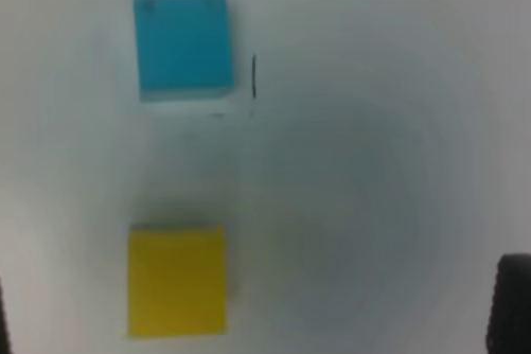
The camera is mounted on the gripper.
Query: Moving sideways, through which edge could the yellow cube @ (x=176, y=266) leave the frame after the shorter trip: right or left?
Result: left
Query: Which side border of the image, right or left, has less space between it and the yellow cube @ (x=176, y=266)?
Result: left
